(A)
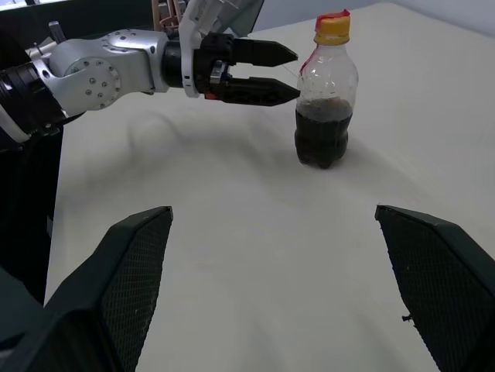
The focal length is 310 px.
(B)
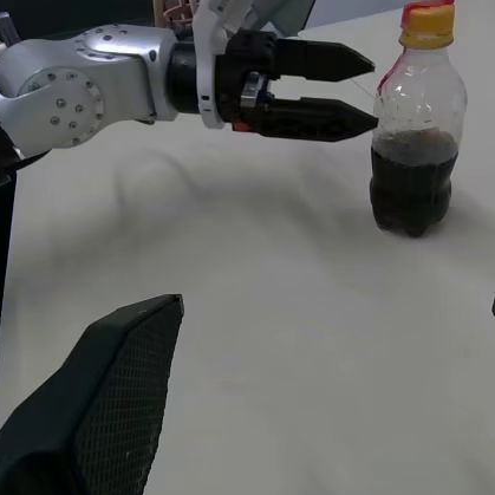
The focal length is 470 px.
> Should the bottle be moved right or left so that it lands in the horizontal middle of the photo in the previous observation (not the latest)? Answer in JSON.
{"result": "left"}
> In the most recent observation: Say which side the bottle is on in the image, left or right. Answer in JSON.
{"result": "right"}
